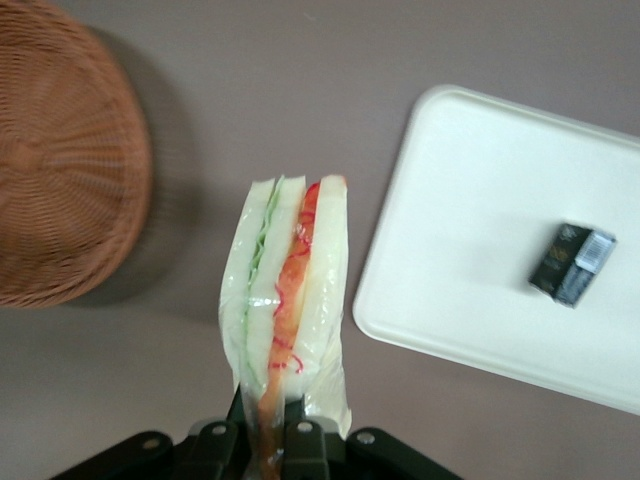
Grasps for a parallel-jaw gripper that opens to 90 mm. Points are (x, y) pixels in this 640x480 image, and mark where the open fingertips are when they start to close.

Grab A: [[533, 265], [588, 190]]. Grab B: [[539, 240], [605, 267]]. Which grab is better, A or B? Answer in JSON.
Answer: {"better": "B", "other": "slips"}

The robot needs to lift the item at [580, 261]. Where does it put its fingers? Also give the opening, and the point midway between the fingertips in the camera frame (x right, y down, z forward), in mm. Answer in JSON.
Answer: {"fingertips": [[545, 301], [589, 221]], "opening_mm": 88, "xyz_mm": [240, 17, 378]}

